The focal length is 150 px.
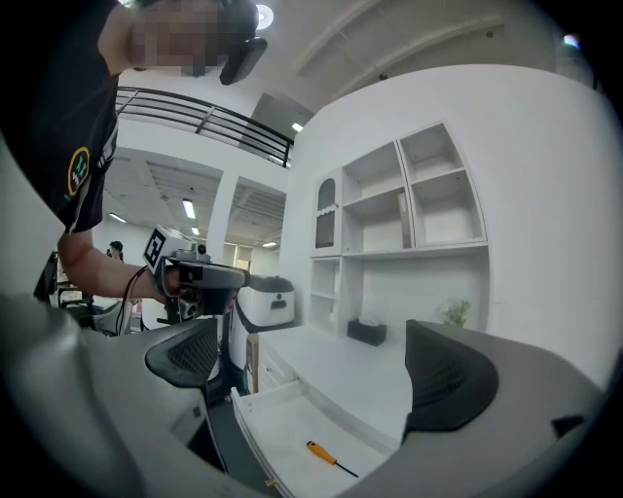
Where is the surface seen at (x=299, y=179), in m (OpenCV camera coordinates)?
(-0.154, -0.993, 1.947)

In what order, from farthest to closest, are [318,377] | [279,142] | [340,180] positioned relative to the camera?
[279,142] → [340,180] → [318,377]

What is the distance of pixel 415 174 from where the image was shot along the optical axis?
726mm

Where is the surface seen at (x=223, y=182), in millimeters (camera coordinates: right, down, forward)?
(-1088, -849, 1593)

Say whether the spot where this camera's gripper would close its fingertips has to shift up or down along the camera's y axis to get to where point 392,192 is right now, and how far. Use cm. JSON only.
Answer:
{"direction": "up", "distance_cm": 35.3}

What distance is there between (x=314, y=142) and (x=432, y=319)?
2.315m

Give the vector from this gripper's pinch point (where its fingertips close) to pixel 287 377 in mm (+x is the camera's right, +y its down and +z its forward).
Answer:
(-90, 498, 404)

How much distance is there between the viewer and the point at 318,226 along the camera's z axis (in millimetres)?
1062

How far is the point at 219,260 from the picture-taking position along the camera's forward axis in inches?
59.94

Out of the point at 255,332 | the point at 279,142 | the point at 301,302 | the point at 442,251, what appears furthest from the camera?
the point at 279,142

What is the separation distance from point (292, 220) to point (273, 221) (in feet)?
6.543

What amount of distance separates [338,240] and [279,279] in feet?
2.358

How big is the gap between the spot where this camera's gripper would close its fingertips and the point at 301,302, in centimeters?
144.3

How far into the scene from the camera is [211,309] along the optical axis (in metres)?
0.215

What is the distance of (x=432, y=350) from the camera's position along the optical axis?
2.59 inches

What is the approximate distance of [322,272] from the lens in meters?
1.128

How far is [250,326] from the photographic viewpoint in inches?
41.57

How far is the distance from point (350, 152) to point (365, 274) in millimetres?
1149

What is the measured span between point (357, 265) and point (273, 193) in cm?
178.5

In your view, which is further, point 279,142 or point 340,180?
point 279,142

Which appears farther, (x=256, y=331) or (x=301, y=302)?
(x=301, y=302)

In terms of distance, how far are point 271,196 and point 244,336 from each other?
7.161 ft

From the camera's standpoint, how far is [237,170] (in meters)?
1.701

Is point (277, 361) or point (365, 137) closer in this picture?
point (277, 361)

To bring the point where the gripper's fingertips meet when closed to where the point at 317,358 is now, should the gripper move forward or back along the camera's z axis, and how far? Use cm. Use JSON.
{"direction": "forward", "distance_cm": 46.8}

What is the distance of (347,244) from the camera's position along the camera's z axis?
894mm

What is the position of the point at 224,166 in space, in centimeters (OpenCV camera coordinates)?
(-111.1, -107.8, 159.7)
